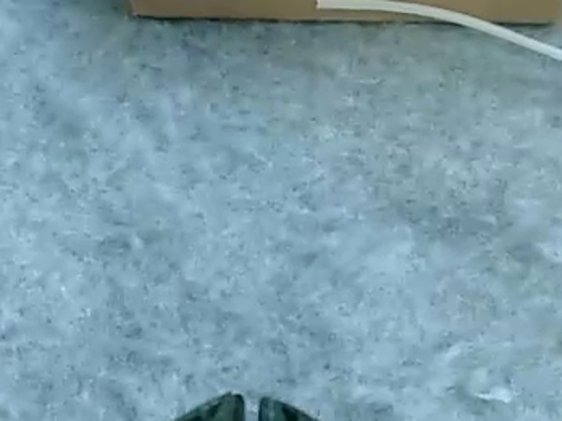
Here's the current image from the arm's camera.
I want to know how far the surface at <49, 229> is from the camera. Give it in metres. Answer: Around 0.217 meters.
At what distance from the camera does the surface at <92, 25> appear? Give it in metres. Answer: Around 0.257 meters.
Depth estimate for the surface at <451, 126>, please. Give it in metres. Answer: Around 0.239 meters.
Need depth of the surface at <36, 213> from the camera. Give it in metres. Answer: Around 0.220 meters.
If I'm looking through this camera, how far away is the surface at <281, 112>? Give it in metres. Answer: Around 0.241 meters.
